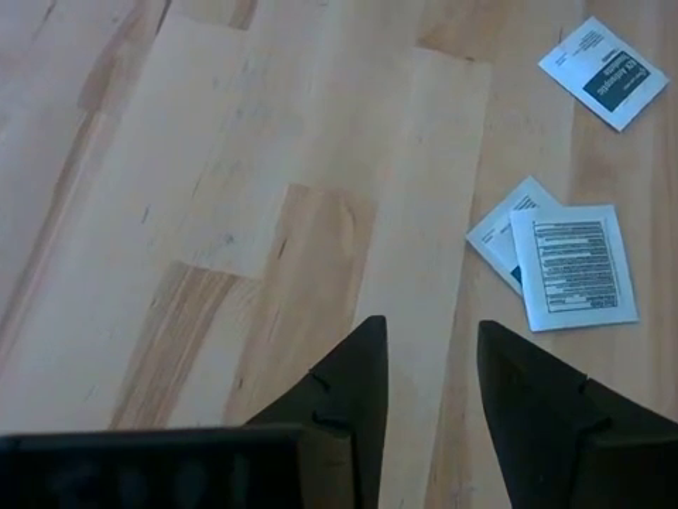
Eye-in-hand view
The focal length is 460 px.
Input: Lateral shift needed to align the end effector with the square white antiseptic wipe @ 595,64? Answer in mm.
Output: 98 mm to the right, roughly.
Input: What is the vertical displacement of the square white antiseptic wipe @ 595,64 from the gripper axis in the gripper frame? Answer in mm.
Output: Should be 70 mm up.
Input: Quick check: fingertips to the square white antiseptic wipe @ 595,64, along the approach axis, how far? Answer in mm.
Output: Approximately 173 mm.
